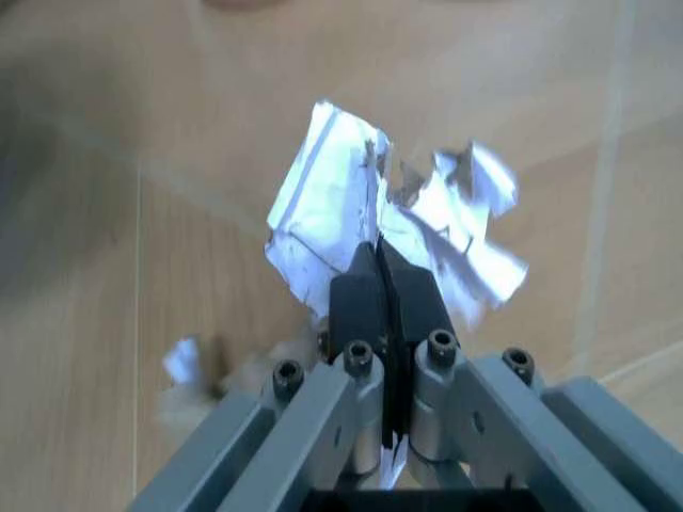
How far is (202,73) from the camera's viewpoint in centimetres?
39.6

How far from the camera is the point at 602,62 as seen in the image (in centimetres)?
34.4

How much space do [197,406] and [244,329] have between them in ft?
0.174

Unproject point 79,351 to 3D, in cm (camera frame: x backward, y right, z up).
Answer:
(-27.3, -20.9, -5.8)

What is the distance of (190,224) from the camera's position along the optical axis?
31.2cm

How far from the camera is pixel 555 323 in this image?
0.246 metres

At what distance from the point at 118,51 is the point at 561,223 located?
517 millimetres

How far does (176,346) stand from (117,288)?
0.248ft

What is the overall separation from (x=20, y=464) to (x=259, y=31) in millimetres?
387

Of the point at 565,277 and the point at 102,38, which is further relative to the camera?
the point at 102,38

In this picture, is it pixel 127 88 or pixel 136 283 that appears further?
pixel 127 88

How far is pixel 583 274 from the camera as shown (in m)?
0.259

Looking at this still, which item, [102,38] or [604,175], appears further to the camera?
[102,38]

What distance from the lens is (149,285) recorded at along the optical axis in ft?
0.956

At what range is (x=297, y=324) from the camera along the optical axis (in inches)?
10.32

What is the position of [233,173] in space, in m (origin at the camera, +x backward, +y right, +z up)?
(-0.332, -0.101, 0.061)

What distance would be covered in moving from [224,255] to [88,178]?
0.583ft

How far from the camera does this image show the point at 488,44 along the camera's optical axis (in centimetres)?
37.1

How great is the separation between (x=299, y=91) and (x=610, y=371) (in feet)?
1.081

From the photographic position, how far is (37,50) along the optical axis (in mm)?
450

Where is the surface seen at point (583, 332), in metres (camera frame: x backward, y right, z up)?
(-0.242, 0.177, -0.041)
